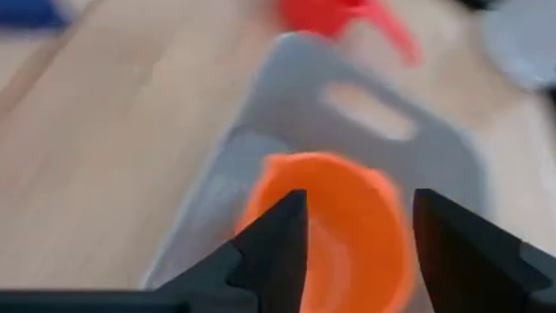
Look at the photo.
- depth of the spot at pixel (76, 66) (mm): 238
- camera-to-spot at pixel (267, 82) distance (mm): 230
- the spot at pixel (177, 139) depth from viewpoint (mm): 241
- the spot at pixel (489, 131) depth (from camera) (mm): 399
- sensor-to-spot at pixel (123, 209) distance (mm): 209
